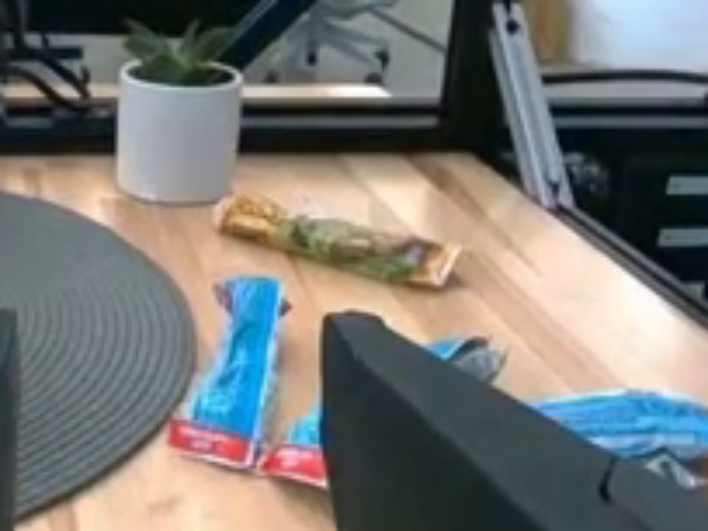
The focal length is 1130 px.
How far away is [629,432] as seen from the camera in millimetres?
395

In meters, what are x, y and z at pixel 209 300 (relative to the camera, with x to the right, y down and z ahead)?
(-0.060, 0.014, 0.463)

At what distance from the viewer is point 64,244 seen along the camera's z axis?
466mm

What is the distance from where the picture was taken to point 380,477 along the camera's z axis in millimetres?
94

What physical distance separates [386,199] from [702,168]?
0.25 meters

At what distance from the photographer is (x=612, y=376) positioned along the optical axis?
1.462ft

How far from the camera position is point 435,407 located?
88mm

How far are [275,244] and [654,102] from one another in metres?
0.33

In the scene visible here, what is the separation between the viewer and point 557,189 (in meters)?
0.61

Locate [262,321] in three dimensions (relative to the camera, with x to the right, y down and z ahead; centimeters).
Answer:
(-3.6, 2.1, 43.3)

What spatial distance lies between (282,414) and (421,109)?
0.34 m

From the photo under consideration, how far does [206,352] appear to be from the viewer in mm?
422

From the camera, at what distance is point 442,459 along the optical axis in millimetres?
84

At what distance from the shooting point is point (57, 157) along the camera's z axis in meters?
0.59

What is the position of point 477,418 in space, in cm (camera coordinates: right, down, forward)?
(0.8, 1.1, 8.7)
